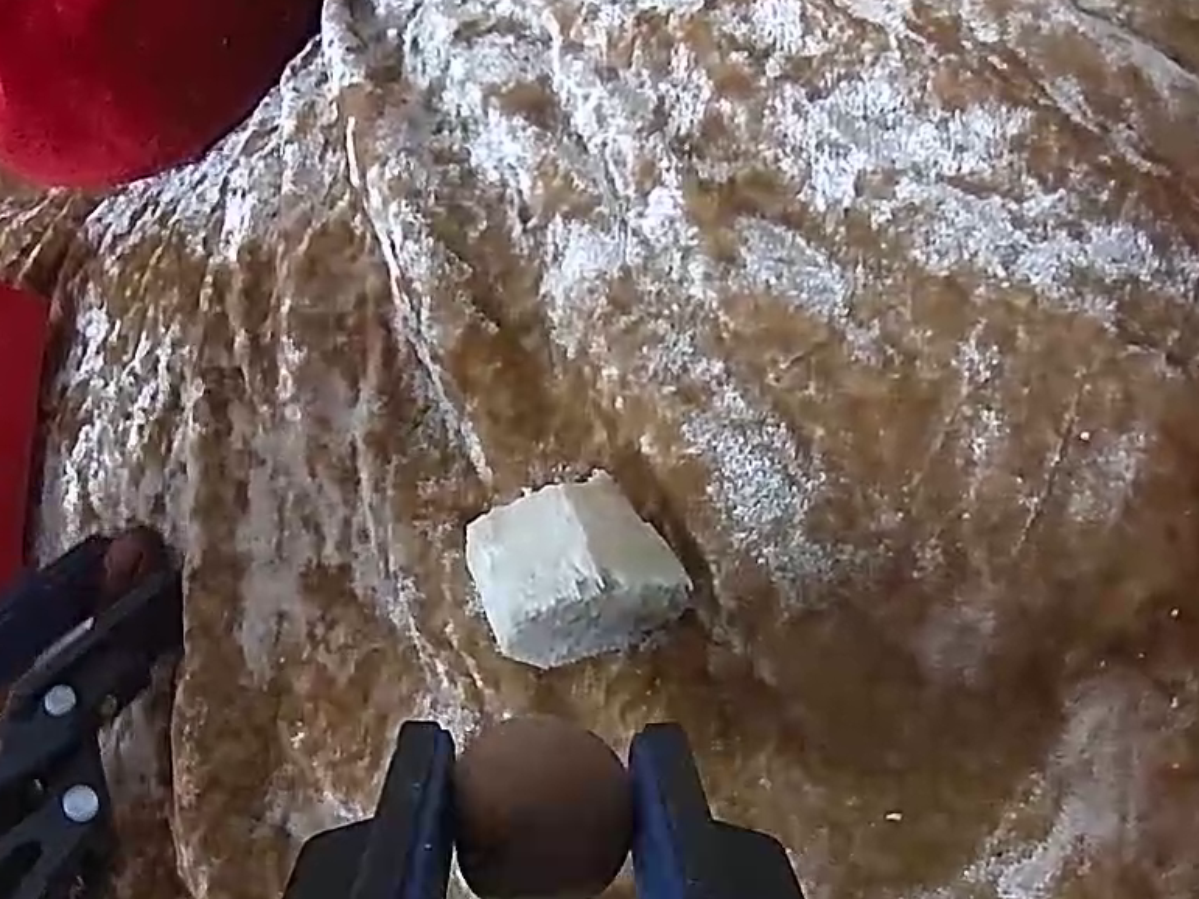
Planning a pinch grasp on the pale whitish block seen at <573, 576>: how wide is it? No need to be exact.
28 millimeters, roughly.
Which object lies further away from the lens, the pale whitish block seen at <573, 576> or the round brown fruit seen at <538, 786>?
The pale whitish block is the more distant one.
